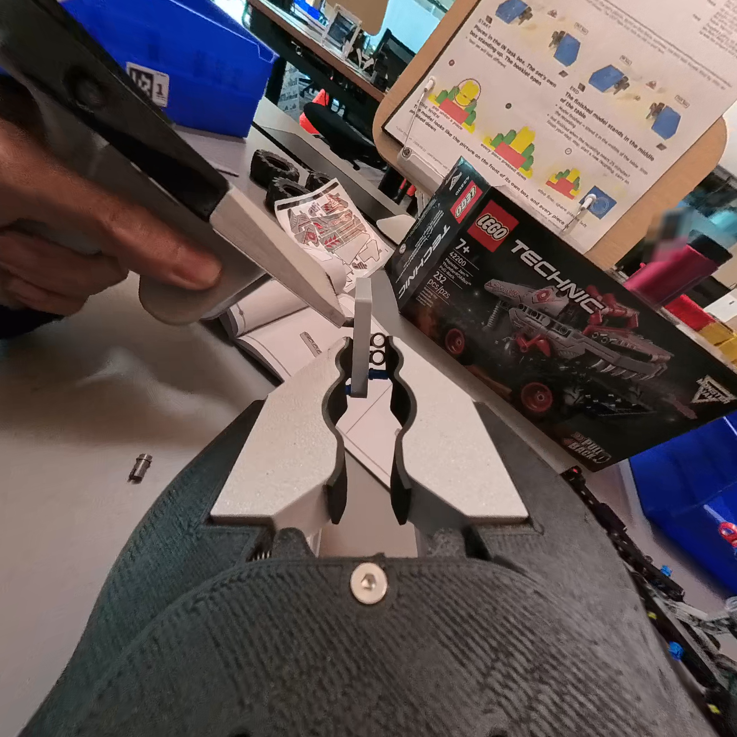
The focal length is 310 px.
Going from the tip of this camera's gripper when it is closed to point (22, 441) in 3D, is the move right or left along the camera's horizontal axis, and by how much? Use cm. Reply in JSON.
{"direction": "left", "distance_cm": 13.7}

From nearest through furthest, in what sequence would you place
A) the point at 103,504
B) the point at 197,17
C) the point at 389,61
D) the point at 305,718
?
the point at 305,718, the point at 103,504, the point at 197,17, the point at 389,61

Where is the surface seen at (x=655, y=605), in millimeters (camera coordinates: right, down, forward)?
(183, 151, 197)

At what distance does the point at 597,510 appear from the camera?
0.245 metres

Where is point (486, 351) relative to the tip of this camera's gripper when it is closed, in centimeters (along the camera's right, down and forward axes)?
(11.8, -0.3, 15.8)

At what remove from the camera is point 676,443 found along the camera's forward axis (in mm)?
336

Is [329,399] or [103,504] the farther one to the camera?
[103,504]

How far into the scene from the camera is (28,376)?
13.7 cm

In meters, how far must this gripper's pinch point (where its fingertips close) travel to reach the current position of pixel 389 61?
2.565

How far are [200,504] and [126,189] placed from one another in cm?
10.3

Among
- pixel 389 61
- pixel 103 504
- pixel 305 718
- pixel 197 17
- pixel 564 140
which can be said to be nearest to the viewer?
pixel 305 718

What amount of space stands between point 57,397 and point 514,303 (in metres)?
0.312

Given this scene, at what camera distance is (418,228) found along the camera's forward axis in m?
0.342

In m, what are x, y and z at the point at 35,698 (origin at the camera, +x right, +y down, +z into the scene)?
(-0.096, 0.095, 0.089)

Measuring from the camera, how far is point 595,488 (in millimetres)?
305

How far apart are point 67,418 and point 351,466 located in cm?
13.7

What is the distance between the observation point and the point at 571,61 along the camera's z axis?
1.113 feet

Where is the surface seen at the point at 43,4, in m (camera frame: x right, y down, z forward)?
(-0.081, -0.090, 0.077)

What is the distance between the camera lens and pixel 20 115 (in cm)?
9.2

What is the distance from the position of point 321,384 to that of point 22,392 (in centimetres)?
13.6

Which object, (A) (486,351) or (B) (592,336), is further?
(A) (486,351)

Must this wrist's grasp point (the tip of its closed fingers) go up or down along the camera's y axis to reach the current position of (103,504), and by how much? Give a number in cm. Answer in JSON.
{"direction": "down", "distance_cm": 6.8}

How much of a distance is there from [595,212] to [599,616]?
1.401 feet

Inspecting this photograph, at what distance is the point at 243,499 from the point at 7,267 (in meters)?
0.130

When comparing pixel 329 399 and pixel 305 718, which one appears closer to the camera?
pixel 305 718

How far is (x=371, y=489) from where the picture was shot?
0.184 metres

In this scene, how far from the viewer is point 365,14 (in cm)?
142.5
